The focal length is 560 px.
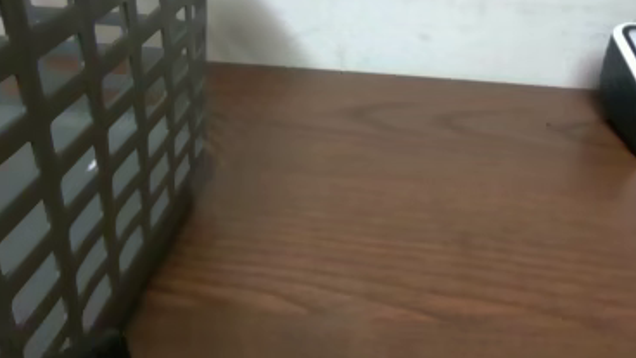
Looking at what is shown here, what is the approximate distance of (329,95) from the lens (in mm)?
553

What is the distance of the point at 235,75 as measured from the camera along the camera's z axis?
1.951 ft

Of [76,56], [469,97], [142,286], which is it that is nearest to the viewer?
[76,56]

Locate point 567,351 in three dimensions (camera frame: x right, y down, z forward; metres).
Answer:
(0.136, 0.095, 0.291)

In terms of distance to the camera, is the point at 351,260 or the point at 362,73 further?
the point at 362,73

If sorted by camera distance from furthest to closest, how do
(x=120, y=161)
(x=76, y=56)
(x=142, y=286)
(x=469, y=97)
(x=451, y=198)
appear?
(x=469, y=97) → (x=451, y=198) → (x=142, y=286) → (x=120, y=161) → (x=76, y=56)

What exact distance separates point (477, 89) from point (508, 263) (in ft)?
0.885

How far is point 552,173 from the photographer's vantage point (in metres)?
0.438

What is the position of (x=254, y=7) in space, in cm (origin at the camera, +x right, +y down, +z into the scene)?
(-6.2, -17.5, 58.4)

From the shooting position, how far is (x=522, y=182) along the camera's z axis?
1.399 feet

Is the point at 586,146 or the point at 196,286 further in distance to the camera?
the point at 586,146

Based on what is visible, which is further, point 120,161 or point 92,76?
point 120,161

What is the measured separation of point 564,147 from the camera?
1.550 ft

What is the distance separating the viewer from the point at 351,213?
1.305 feet

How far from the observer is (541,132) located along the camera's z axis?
1.618 ft

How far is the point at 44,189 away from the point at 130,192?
0.259 ft

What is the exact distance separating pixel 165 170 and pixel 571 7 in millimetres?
429

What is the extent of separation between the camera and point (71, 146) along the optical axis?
22.0cm

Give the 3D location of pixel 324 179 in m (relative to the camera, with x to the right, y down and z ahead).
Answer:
(0.006, 0.000, 0.434)

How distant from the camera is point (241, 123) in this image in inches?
20.01

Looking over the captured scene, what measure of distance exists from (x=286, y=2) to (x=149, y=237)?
33.5cm

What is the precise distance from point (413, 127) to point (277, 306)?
9.43 inches

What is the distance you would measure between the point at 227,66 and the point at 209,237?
282 mm
